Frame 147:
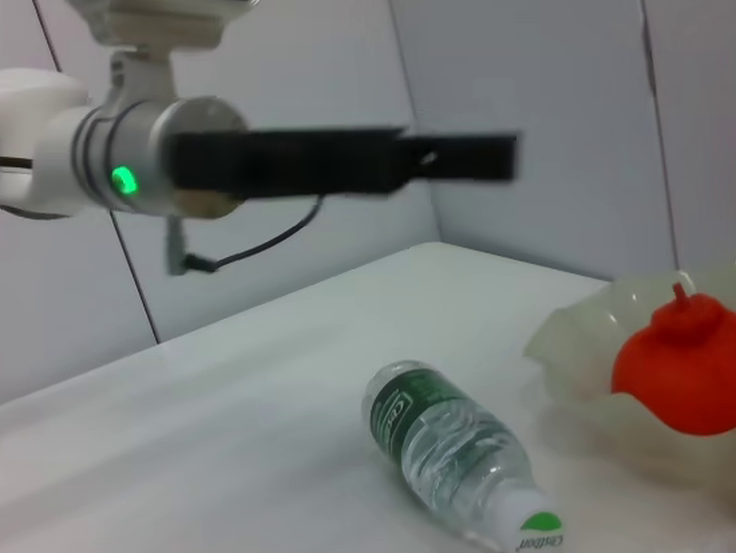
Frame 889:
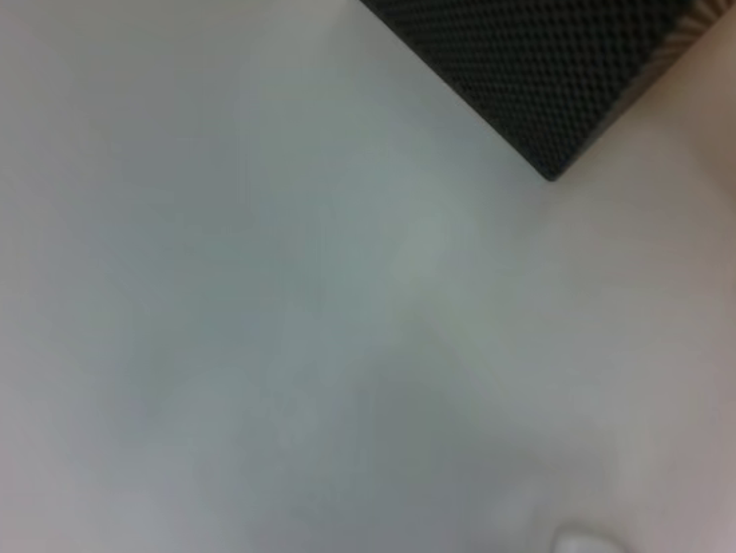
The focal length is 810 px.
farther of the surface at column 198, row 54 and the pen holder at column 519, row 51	The surface at column 198, row 54
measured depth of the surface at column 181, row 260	20.5 centimeters
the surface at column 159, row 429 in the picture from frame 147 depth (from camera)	65.9 centimeters
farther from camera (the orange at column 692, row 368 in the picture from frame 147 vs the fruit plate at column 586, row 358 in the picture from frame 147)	The fruit plate
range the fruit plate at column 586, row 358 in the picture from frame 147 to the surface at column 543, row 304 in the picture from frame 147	19.7 centimeters
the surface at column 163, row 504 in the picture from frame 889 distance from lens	19.8 centimeters
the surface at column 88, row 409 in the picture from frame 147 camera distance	73.8 centimeters
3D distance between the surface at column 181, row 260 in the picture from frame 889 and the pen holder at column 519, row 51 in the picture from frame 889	9.8 centimeters
